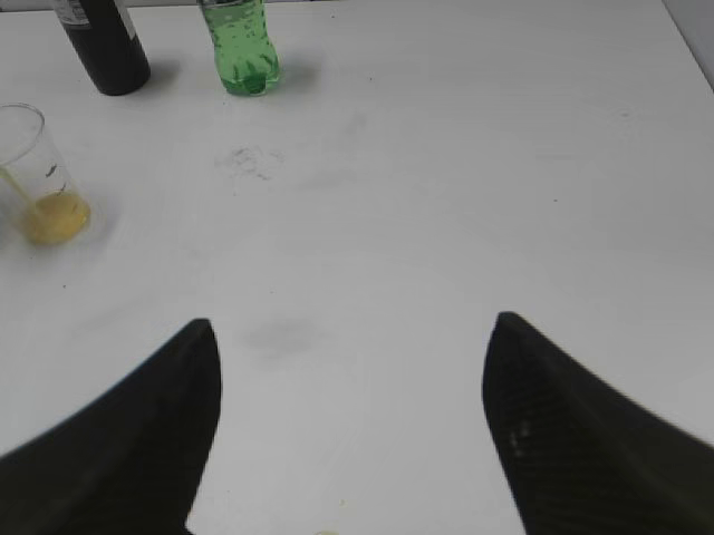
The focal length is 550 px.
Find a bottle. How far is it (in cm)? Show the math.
Position in the image: (100, 30)
Opposite edges: (78, 53), (132, 25)
Span in the image = √((132 − 78)² + (53 − 25)²) = 61 px
Real span ≈ 5.7 cm
Distance from the camera = focal length × real span / span in the image = 550 × 5.7 / 61 = 51.4 cm
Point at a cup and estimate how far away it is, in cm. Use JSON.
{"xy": [42, 205], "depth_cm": 41.7}
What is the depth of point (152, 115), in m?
0.538
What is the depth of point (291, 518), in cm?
30.5
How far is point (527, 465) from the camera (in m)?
0.101
